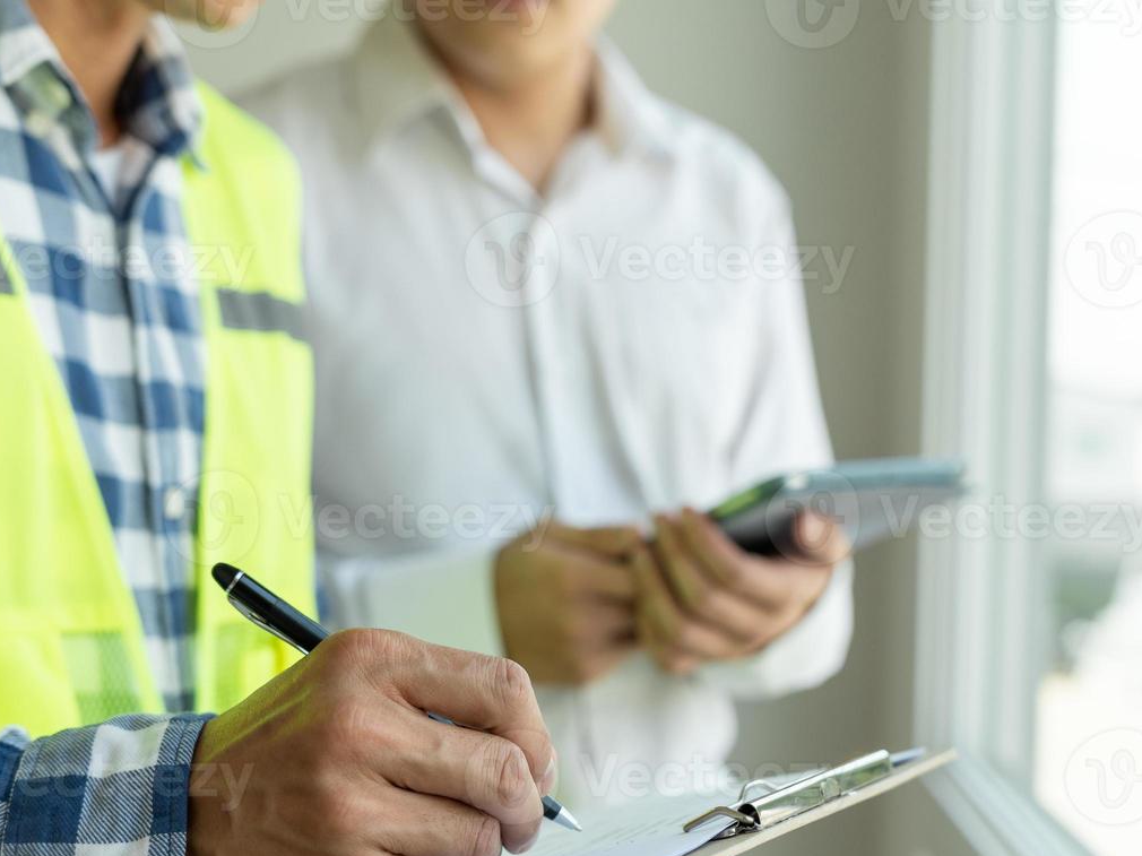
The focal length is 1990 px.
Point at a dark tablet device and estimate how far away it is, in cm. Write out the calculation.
Position in the image: (840, 499)
Opposite edges: (717, 522), (963, 478)
Size in the image = sqrt((963 - 717)**2 + (522 - 478)**2) = 250 px
True size ~ 13.6 cm
Depth = focal length * true size / size in the image = 1990 * 13.6 / 250 = 108.3 cm
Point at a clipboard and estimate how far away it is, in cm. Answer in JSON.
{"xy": [734, 841], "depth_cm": 62.6}
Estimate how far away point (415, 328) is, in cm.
125.7
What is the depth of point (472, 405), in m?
1.260
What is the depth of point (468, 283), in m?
1.268
